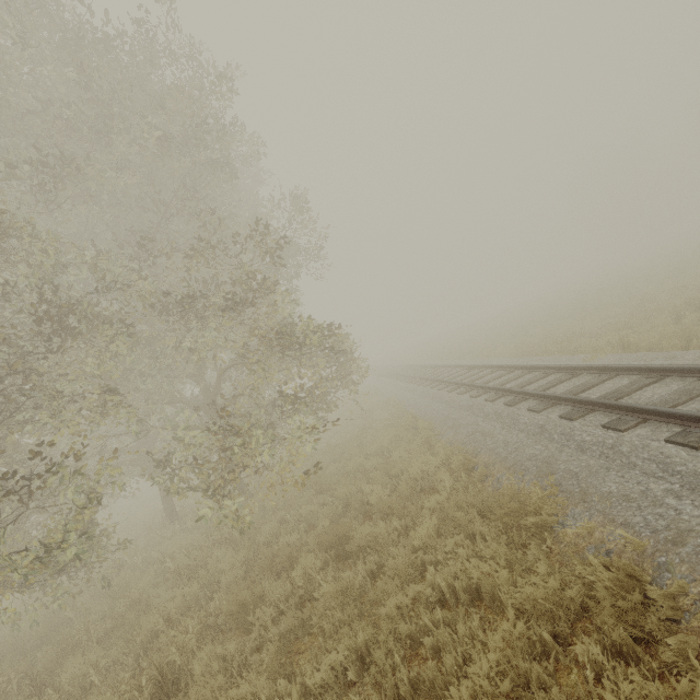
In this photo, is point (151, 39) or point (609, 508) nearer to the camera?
point (609, 508)

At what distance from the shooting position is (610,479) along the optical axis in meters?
4.66

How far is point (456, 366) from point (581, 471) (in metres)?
12.2

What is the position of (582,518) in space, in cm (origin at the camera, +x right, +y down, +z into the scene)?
(289, 210, 436)

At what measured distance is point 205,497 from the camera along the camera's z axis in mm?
7570

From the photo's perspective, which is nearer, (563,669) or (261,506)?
(563,669)

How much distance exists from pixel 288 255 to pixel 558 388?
421 inches

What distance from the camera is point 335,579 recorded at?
5.81 m

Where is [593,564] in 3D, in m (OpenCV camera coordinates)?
(2.52, 2.22, 3.62)

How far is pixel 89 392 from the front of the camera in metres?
6.23

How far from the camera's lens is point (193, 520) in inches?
439

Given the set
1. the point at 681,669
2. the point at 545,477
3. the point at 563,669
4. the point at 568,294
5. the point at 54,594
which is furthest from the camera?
the point at 568,294

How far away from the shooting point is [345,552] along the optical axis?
21.1 ft

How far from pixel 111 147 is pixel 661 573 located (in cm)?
1287

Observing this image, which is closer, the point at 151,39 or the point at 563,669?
the point at 563,669

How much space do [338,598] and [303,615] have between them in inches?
27.9

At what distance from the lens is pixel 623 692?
248 centimetres

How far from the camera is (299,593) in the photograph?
217 inches

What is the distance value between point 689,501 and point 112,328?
877cm

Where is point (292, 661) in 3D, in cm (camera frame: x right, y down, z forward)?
(-72, 388, 437)

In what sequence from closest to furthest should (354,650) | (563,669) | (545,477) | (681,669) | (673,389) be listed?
(681,669) → (563,669) → (354,650) → (545,477) → (673,389)

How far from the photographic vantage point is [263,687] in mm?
3980
